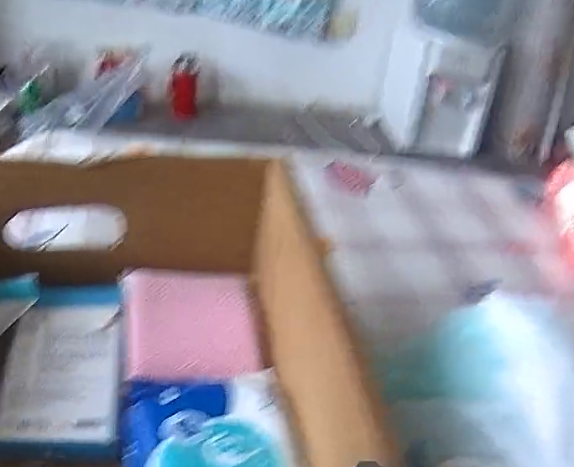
(1) the camera and the spot at [373, 201] more than 46 cm apart? True or false?
Solution: true
(2) Estimate the camera's range to the spot at [129, 17].
Solution: 187 cm
(3) Find the distance between the spot at [211, 396] and the camera.
Solution: 32 cm
(4) Depth estimate for the spot at [320, 430], please.
Solution: 28 cm
